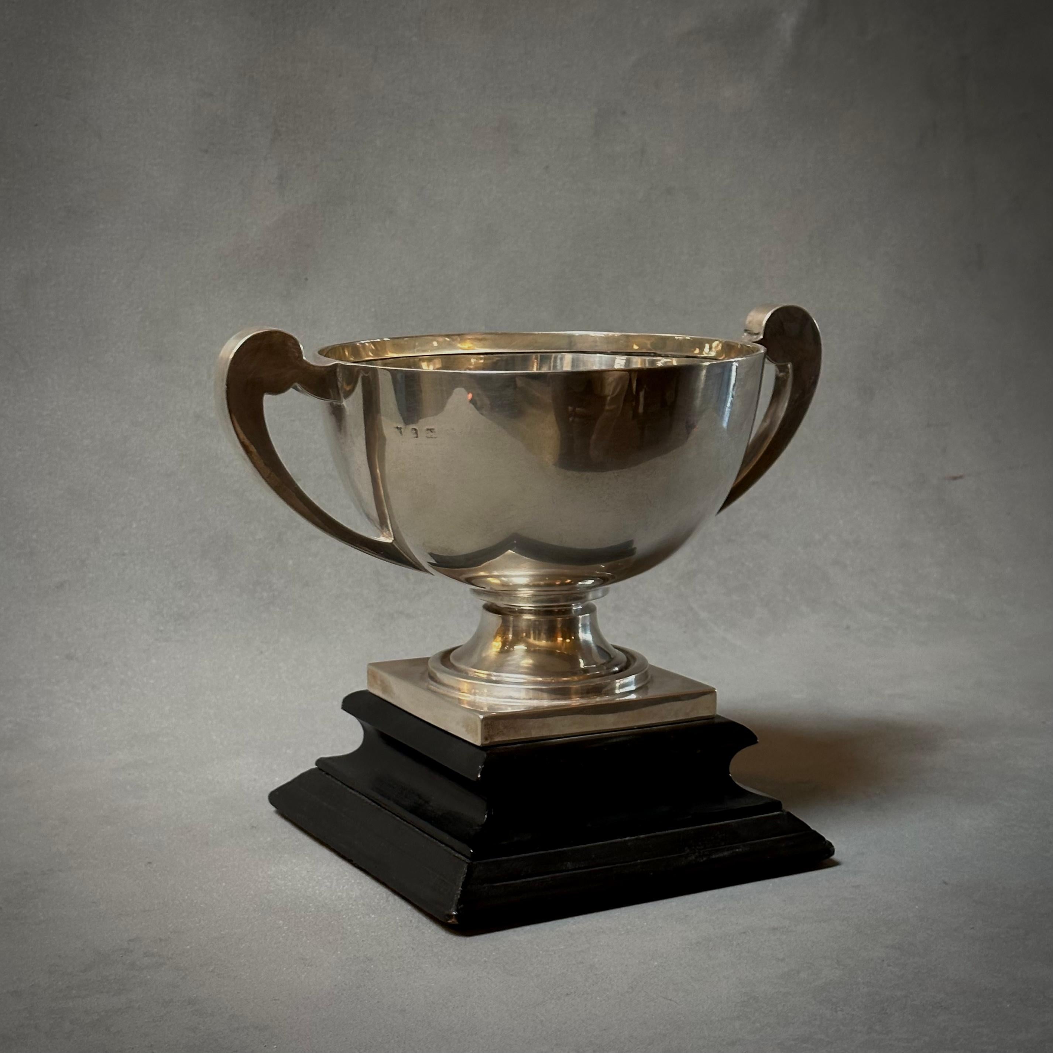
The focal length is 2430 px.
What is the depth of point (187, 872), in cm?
72.6
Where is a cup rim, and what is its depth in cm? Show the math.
Position in the image: (542, 342)
Edge pixels: (318, 352), (764, 349)
Size in the image = sqrt((764 - 318)^2 + (352 - 349)^2) = 446 px
Real size ≈ 14.4 cm
Depth = focal length * real size / size in the image = 2430 * 14.4 / 446 = 78.5 cm
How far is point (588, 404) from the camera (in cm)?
67.9
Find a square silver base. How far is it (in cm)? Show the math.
Position in the image: (537, 718)
Edge pixels: (370, 690), (714, 712)
Size in the image = sqrt((714 - 370)^2 + (712 - 690)^2) = 345 px
Real size ≈ 10.2 cm
Depth = focal length * real size / size in the image = 2430 * 10.2 / 345 = 71.8 cm
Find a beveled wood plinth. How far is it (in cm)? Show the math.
Position in the image: (544, 817)
Edge pixels: (274, 805), (830, 847)
Size in the image = sqrt((830 - 274)^2 + (847 - 805)^2) = 558 px
Real size ≈ 16.3 cm
Depth = focal length * real size / size in the image = 2430 * 16.3 / 558 = 71.0 cm
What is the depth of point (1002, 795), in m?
0.788
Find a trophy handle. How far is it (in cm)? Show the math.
Position in the image: (250, 429)
Edge pixels: (235, 336), (399, 565)
Size in the image = sqrt((399 - 235)^2 + (565 - 336)^2) = 282 px
Real size ≈ 8.3 cm
Depth = focal length * real size / size in the image = 2430 * 8.3 / 282 = 71.5 cm
